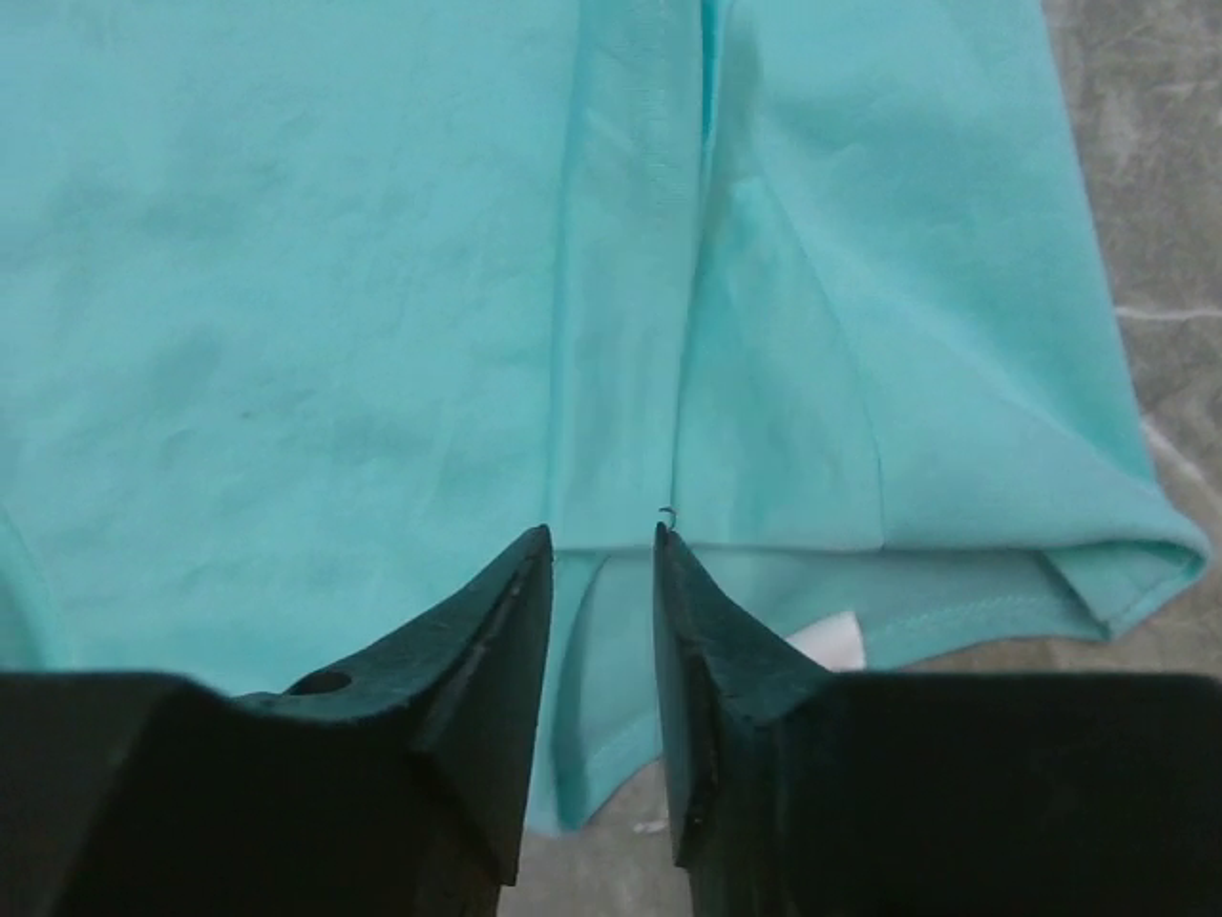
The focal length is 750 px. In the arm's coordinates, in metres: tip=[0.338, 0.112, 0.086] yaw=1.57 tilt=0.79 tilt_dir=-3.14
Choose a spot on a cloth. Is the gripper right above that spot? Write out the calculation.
Cloth: pixel (384, 285)
Going straight down, the gripper lands at: (610, 498)
Offset right in the image ≈ -0.066 m
Offset up in the image ≈ 0.062 m
Image right, in the arm's axes = (cos(yaw), sin(yaw)) = (cos(1.57), sin(1.57)) = (0.001, 1.000)
Image up, in the arm's axes = (-sin(yaw), cos(yaw)) = (-1.000, 0.001)
Move = offset right * image right + offset up * image up = -0.066 * (0.001, 1.000) + 0.062 * (-1.000, 0.001) = (-0.062, -0.066) m
Goal = tip + move = (0.338, 0.112) + (-0.062, -0.066) = (0.276, 0.046) m
Length of the move = sqrt((-0.062)^2 + (-0.066)^2) = 0.091 m
Lined up (within 0.02 m)? 0.091 >= 0.02, so no
